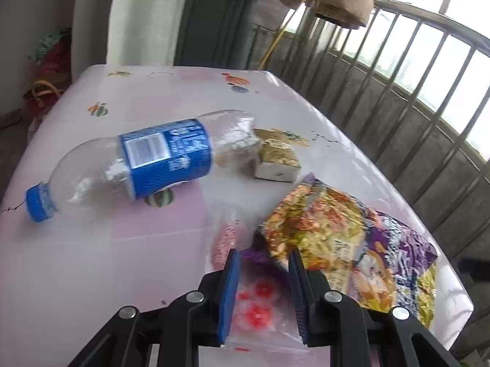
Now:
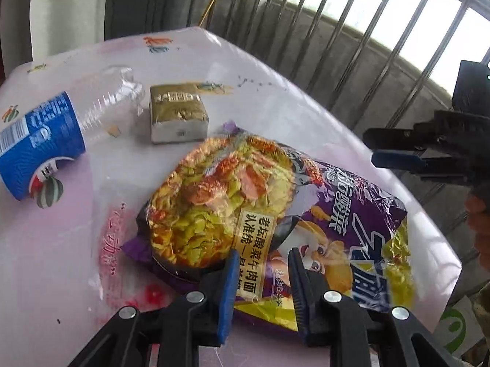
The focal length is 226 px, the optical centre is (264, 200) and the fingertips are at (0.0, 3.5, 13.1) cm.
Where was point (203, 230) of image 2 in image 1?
[308, 246]
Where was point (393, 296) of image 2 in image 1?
[419, 317]
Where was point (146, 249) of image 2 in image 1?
[264, 255]
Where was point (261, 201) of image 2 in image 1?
[343, 233]
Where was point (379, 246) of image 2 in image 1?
[415, 278]
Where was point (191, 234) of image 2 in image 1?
[301, 248]
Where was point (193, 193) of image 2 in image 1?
[297, 221]
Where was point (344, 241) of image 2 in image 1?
[393, 270]
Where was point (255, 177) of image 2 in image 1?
[338, 217]
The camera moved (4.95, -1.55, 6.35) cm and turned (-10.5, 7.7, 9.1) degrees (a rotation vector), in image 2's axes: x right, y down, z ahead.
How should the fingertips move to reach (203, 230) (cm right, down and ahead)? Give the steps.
In image 1: (308, 246)
Lens distortion: small
Corrected for the turn = (308, 246) rotated by (10.5, -7.7, -9.1) degrees = (280, 199)
Disparity in x = 280 - 203 = 77 px
Pixels from centre = 280 - 264 = 16 px
Depth = (focal length * move right - pixels from centre * move ahead) / disparity = (226 * 4.95 - 16 * 6.35) / 77 = (1118.7 - 101.6) / 77 = 1017.1 / 77 = 13.2 cm
Right of the camera = (x - centre x) * depth / focal length = (203 - 264) * 13.2 / 226 = -3.6 cm
Down from the camera = (y - centre y) * depth / focal length = (230 - 200) * 13.2 / 226 = 1.8 cm
Offset = (right, down, depth) - fingertips = (-3.6, 1.8, 13.2) - (0.0, 3.5, 13.1) = (-3.6, -1.7, 0.1) cm
Between the fingers? maybe
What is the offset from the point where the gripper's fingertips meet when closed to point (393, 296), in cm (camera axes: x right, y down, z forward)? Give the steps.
In image 1: (419, 317)
Lens distortion: too large to triangulate
Depth ~ 13.9 cm
Right of the camera ~ 9.7 cm
Down from the camera ~ 7.3 cm
Offset = (right, down, depth) - fingertips = (9.7, 7.3, 13.9) - (0.0, 3.5, 13.1) = (9.7, 3.8, 0.8) cm
Between the fingers? no
